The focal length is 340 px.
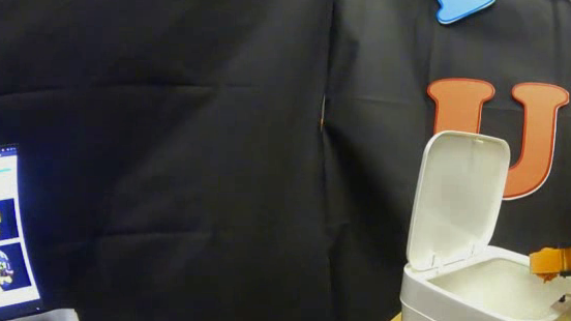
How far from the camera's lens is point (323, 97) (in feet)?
2.795

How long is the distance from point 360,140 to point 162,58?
1.684 ft

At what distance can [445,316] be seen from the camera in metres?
0.277

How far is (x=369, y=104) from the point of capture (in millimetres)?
781

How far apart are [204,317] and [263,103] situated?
22.75 inches

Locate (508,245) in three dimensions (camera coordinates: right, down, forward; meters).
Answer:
(0.466, 0.195, 0.560)

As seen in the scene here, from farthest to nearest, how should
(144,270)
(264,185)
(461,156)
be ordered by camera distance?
(264,185)
(144,270)
(461,156)

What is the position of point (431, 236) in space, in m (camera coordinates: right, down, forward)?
(0.174, 0.102, 0.359)

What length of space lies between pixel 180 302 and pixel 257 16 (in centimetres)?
75.8

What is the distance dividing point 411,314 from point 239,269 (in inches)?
19.65

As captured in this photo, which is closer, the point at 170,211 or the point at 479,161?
the point at 479,161

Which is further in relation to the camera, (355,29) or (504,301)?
(355,29)

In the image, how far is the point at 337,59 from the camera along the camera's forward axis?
0.839 m

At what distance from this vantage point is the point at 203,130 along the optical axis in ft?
2.320

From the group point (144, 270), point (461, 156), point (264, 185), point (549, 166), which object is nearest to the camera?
point (461, 156)

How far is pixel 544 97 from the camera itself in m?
0.533

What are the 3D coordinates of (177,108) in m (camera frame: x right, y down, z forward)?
(-0.236, -0.132, 0.679)

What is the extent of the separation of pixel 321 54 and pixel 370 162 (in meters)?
0.352

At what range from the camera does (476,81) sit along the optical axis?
0.648 metres

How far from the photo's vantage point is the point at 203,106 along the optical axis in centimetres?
70.5

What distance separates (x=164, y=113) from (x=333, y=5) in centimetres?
54.8

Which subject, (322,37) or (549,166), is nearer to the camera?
(549,166)

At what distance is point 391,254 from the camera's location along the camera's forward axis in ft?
2.467
